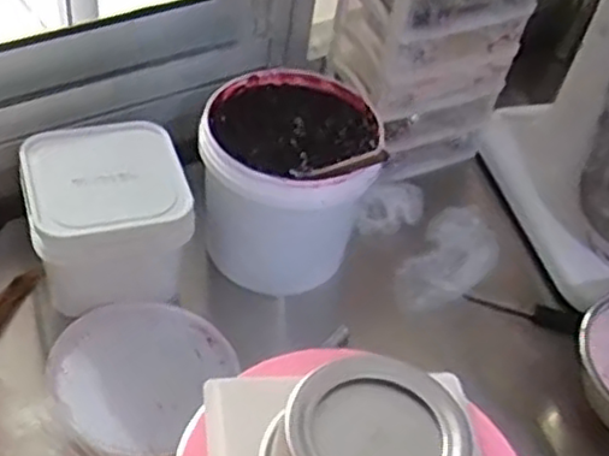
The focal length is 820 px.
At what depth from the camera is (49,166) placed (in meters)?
0.859

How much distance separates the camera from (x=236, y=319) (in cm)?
102.0

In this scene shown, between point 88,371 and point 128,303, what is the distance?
0.094 m

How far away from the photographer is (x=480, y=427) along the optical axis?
71.2 centimetres

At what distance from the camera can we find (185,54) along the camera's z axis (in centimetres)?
107.8

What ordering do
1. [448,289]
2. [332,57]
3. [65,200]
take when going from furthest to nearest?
[332,57] → [448,289] → [65,200]

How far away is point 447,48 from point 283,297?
0.354 m

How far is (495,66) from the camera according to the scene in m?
1.057

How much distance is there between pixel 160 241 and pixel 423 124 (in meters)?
0.395

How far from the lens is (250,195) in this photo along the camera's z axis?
2.834 ft

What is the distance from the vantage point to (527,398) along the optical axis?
3.257 feet

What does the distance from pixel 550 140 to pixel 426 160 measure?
0.179 m

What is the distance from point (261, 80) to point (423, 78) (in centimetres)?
20.1

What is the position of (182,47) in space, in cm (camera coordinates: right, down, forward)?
(-16.0, -23.5, 106.9)

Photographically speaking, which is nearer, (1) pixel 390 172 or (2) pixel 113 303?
(2) pixel 113 303

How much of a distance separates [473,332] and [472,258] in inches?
3.85

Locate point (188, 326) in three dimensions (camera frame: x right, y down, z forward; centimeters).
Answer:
(-12.8, 10.8, 89.2)

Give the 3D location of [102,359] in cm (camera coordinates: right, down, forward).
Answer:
(-21.0, 13.7, 83.9)

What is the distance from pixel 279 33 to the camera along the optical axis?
1.061m

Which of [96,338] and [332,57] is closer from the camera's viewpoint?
[96,338]

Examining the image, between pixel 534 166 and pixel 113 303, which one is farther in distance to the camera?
pixel 534 166

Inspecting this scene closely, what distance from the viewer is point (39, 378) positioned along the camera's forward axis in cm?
87.6

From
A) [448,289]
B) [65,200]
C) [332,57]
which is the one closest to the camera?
[65,200]
